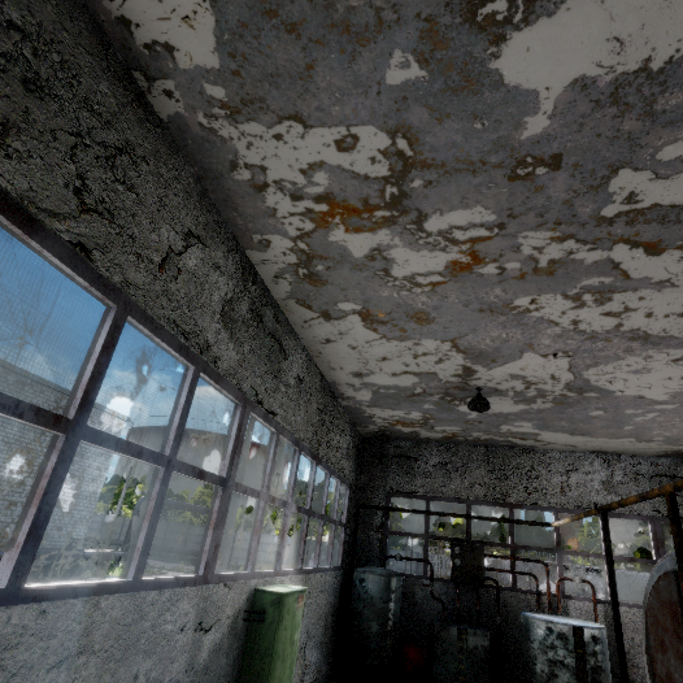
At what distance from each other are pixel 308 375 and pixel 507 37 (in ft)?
21.8

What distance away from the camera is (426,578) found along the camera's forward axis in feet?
40.3

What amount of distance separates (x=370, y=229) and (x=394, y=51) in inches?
81.1

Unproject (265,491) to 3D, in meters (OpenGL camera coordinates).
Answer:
(-1.26, -2.53, -6.86)

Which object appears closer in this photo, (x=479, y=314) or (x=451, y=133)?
(x=451, y=133)

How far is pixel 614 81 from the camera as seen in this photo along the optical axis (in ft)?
11.3

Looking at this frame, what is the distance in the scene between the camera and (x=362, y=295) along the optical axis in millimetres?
6667

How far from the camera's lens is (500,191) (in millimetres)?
4542

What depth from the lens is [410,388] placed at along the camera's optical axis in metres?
9.99

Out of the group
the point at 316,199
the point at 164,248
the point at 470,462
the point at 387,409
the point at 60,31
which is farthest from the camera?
the point at 470,462

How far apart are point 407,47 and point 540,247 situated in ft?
9.45

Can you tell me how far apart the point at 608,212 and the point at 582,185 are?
21.8 inches

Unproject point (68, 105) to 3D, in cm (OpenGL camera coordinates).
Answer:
(-206, 177, -333)

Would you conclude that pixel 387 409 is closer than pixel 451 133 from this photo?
No

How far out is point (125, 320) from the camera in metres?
3.90

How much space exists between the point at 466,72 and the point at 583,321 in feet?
14.8

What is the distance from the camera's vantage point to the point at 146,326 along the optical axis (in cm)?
416

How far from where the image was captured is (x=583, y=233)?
193 inches

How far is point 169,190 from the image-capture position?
4.46 metres

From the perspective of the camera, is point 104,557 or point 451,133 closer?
point 451,133

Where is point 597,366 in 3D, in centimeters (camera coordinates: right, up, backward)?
(491, -50, -777)

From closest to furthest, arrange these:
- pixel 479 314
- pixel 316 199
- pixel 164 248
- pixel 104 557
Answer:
pixel 164 248, pixel 316 199, pixel 479 314, pixel 104 557

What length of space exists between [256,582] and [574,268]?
6.59 m
